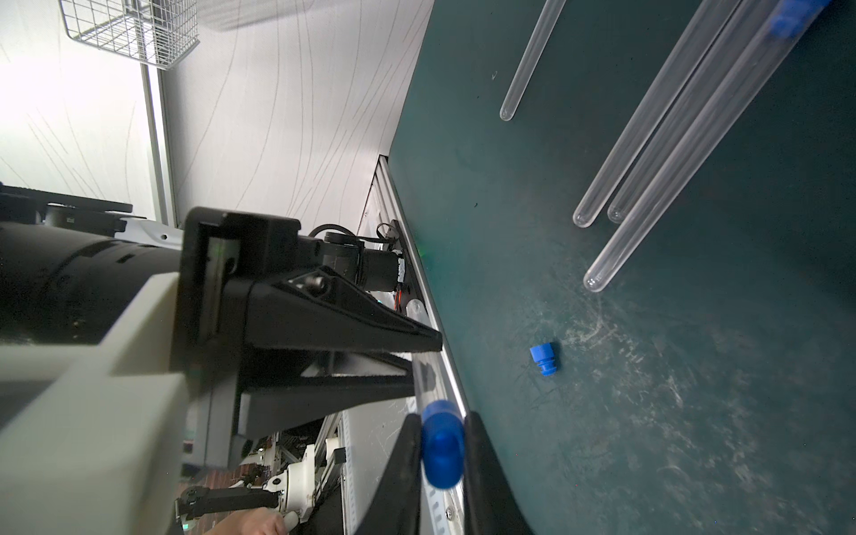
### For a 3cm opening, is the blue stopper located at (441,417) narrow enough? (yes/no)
Yes.

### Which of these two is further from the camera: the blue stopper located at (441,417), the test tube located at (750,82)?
Looking at the blue stopper located at (441,417) and the test tube located at (750,82), the one further back is the test tube.

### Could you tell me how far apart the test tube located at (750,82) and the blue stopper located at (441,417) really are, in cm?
The estimated distance from the blue stopper located at (441,417) to the test tube located at (750,82) is 20cm.

